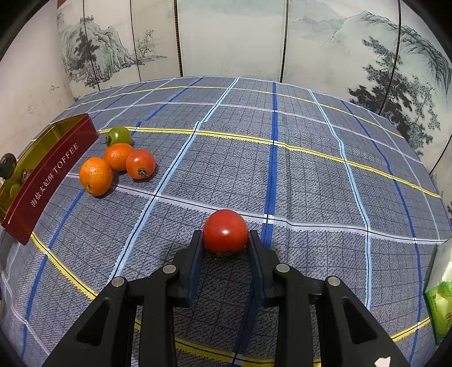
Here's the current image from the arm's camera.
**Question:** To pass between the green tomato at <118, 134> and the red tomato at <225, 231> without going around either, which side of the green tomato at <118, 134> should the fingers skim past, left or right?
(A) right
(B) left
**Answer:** (A)

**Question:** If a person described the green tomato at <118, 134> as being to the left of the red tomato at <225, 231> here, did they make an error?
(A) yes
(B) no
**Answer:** (B)

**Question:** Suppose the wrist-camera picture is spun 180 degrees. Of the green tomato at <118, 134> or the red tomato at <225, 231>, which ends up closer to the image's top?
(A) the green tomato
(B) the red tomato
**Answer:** (B)

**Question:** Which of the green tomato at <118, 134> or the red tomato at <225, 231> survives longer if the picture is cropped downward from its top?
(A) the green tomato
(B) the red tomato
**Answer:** (B)

